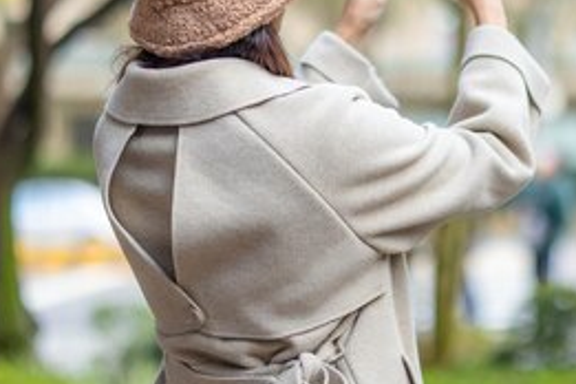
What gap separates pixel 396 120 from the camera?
3050 mm

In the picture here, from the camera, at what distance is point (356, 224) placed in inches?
120

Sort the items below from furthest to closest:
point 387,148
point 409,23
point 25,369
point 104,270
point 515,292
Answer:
1. point 409,23
2. point 104,270
3. point 515,292
4. point 25,369
5. point 387,148

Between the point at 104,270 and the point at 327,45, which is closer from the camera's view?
the point at 327,45

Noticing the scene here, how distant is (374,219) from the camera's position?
9.99 feet

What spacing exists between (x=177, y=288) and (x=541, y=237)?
55.0 feet

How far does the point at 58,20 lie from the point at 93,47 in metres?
14.6

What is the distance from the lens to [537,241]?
778 inches

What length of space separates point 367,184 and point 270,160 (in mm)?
145

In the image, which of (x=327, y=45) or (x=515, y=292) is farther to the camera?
(x=515, y=292)

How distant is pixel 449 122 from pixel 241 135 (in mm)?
330

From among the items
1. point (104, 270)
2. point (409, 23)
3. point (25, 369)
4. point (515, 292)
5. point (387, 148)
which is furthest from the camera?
point (409, 23)

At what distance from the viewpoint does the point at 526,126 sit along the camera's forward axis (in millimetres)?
3119

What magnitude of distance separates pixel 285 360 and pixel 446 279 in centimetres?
798

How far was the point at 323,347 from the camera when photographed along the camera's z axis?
3.13m

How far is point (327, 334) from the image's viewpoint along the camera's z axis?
10.3 ft

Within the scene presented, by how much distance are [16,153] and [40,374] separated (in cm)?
282

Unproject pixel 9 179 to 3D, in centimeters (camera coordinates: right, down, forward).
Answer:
(-159, -7, 1244)

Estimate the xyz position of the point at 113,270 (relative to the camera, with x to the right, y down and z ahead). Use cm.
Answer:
(-257, 115, 3201)

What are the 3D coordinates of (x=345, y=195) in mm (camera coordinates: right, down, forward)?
(81, 5, 3032)

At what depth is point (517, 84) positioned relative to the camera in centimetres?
313

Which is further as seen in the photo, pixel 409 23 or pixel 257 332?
pixel 409 23

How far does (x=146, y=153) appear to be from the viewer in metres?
3.19
